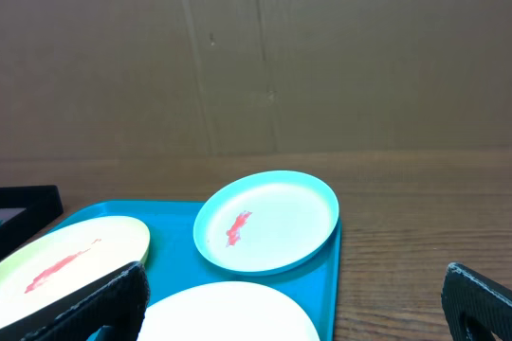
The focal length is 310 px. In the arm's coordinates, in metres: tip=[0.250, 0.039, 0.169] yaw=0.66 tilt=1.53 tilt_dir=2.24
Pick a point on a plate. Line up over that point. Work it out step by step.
Plate: pixel (265, 221)
Where the gripper would land: below the picture
Error right in the picture ≈ -0.057 m
Error up in the picture ≈ 0.264 m
Picture right, in the arm's axes = (cos(yaw), sin(yaw)) = (cos(0.66), sin(0.66)) = (0.790, 0.613)
Picture up, in the arm's axes = (-sin(yaw), cos(yaw)) = (-0.613, 0.790)
Move = error right × picture right + error up × picture up = -0.057 × (0.790, 0.613) + 0.264 × (-0.613, 0.790) = (-0.207, 0.174) m
New position = tip + move = (0.250, 0.039) + (-0.207, 0.174) = (0.043, 0.213) m
Distance to move = √((-0.207)² + 0.174²) = 0.270 m
Already lined up (within 0.02 m)? 0.270 ≥ 0.02, so no
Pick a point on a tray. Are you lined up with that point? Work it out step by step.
Tray: pixel (179, 270)
Where the gripper would land: below the picture
Error right in the picture ≈ -0.154 m
Error up in the picture ≈ 0.196 m
Picture right, in the arm's axes = (cos(yaw), sin(yaw)) = (cos(0.66), sin(0.66)) = (0.790, 0.613)
Picture up, in the arm's axes = (-sin(yaw), cos(yaw)) = (-0.613, 0.790)
Move = error right × picture right + error up × picture up = -0.154 × (0.790, 0.613) + 0.196 × (-0.613, 0.790) = (-0.242, 0.060) m
New position = tip + move = (0.250, 0.039) + (-0.242, 0.060) = (0.008, 0.099) m
Distance to move = √((-0.242)² + 0.060²) = 0.249 m
Lined up (within 0.02 m)? 0.249 ≥ 0.02, so no
